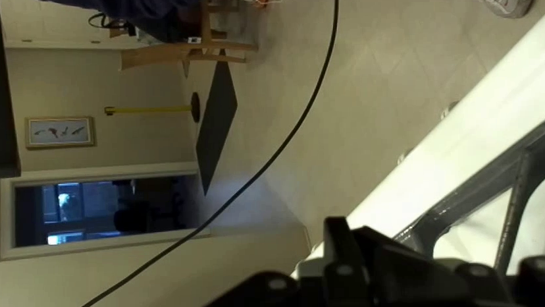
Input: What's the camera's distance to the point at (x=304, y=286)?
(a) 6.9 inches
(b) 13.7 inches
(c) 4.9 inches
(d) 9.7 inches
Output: c
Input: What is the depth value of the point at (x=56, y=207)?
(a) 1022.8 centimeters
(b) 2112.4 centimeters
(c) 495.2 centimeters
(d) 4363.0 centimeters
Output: c
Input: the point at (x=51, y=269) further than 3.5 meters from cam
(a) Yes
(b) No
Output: b
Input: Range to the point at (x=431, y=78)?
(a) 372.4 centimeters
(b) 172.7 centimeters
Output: b
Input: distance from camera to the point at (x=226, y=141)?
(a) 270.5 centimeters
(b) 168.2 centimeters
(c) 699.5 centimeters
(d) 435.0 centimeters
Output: d
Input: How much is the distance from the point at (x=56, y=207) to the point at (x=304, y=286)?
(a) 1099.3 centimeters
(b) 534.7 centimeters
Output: b
